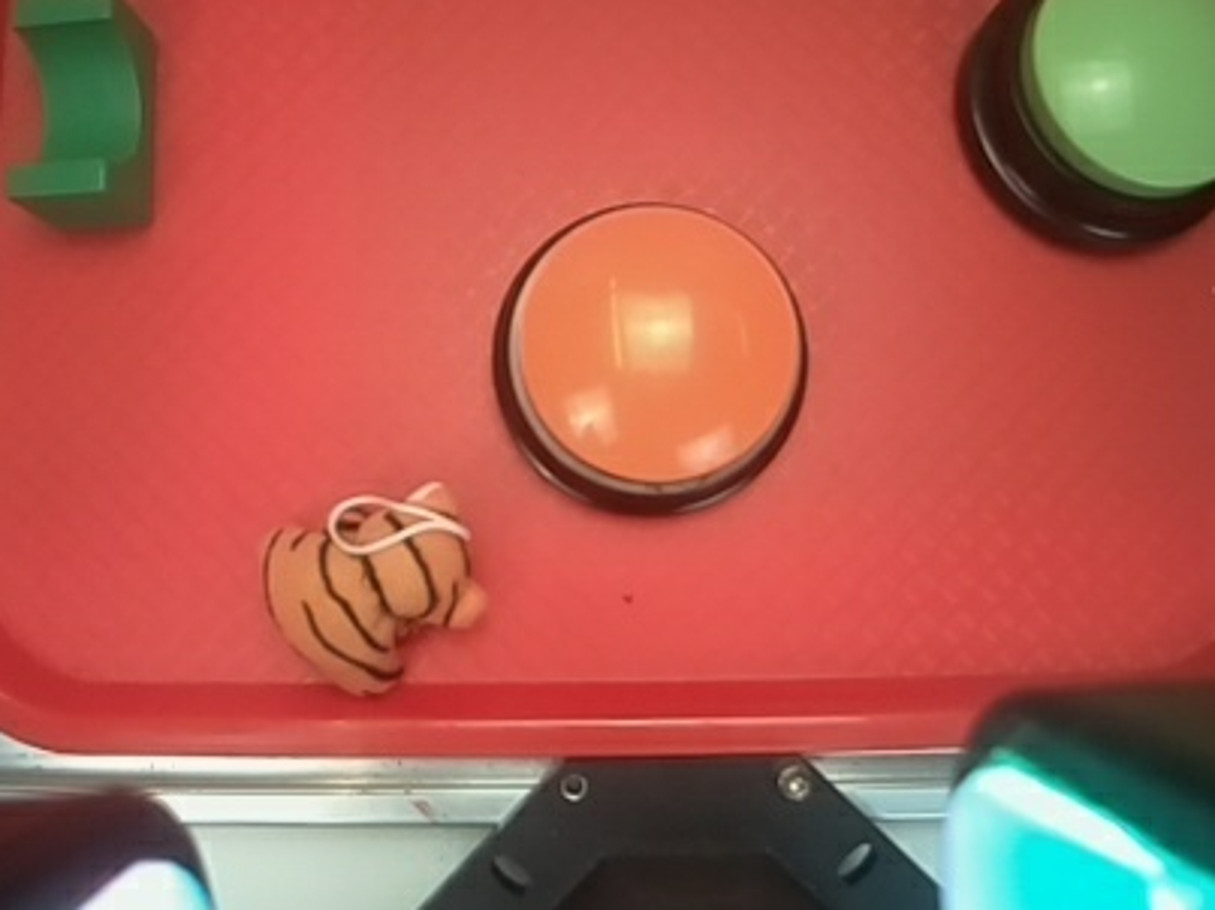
**Any idea how wide the button at pixel column 652, row 351 is? Reply in plain English.**
The button at pixel column 652, row 351 has a width of 8cm.

**How far does the button at pixel column 652, row 351 lie from the point of view of this shot? Reply in plain English.**
From where the picture was taken, the button at pixel column 652, row 351 is about 26cm away.

